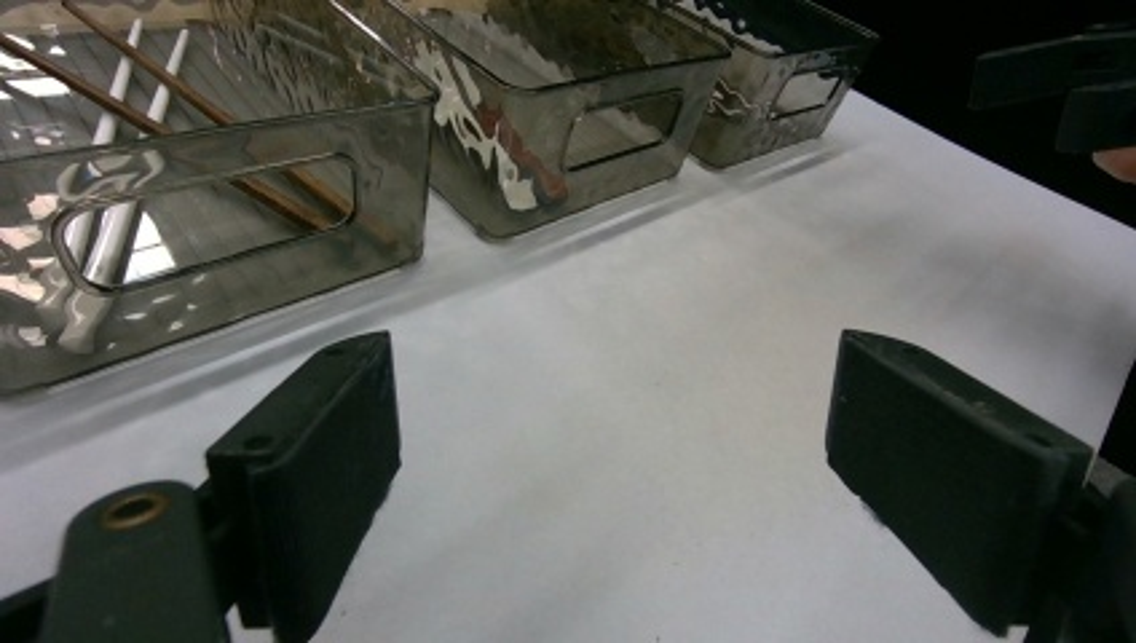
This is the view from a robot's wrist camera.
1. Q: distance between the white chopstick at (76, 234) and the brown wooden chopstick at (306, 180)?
0.086 metres
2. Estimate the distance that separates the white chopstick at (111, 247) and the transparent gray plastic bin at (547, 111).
0.175 metres
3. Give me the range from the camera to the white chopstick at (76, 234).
0.217 metres
